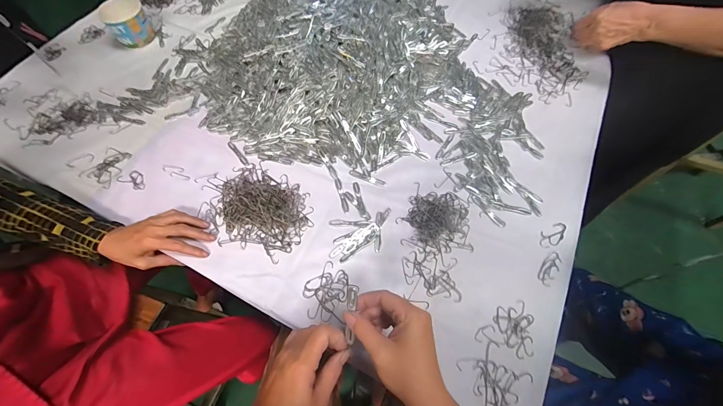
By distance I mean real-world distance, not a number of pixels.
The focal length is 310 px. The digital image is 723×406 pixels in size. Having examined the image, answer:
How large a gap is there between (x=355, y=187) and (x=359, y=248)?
0.115 metres

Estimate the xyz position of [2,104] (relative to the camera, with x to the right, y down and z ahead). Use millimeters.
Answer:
(-772, -212, 657)

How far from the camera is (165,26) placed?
0.762 m

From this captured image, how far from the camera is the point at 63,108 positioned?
0.647m

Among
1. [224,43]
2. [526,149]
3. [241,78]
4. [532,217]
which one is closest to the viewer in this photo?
[532,217]

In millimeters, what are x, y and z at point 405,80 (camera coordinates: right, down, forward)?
(91, -257, 638)

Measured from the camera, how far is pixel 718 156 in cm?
124.7

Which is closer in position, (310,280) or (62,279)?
(310,280)

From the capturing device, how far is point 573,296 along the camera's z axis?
73.3 centimetres

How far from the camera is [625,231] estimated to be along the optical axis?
129.2cm

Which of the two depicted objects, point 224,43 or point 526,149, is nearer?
point 526,149

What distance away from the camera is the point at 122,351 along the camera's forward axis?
0.511 m

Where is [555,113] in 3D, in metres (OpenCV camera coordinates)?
(0.389, -0.180, 0.612)

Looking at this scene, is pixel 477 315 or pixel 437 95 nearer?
pixel 477 315

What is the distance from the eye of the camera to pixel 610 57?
669 mm

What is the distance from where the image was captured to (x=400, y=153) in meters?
0.575

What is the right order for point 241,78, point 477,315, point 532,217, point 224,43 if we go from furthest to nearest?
point 224,43 > point 241,78 > point 532,217 > point 477,315

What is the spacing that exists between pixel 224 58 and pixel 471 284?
2.277ft

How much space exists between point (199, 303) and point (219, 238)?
623 millimetres

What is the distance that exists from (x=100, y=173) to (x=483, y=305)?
704 millimetres

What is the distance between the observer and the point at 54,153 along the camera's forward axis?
1.944ft

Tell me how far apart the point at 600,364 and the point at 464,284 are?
0.436m

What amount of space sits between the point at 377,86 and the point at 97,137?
56.4cm
